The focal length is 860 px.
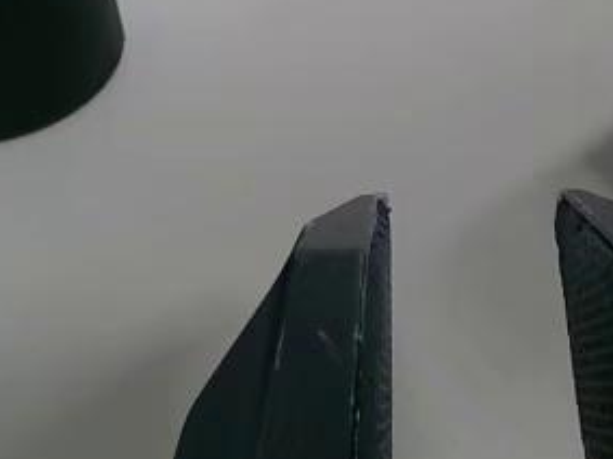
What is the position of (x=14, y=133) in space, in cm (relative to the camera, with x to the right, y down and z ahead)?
(-7.3, -2.5, 22.1)

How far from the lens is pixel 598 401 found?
0.08 metres

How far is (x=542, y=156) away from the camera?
0.19 m

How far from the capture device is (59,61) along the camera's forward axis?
216 millimetres

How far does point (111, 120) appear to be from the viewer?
8.69 inches

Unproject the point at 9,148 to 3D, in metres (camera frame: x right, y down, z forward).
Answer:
(-0.073, -0.020, 0.218)

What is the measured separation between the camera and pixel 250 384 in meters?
0.07

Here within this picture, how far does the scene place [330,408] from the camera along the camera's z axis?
6.5 cm

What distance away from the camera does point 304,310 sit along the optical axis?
7.4 centimetres

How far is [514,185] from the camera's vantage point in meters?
0.19

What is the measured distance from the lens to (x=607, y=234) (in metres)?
0.08
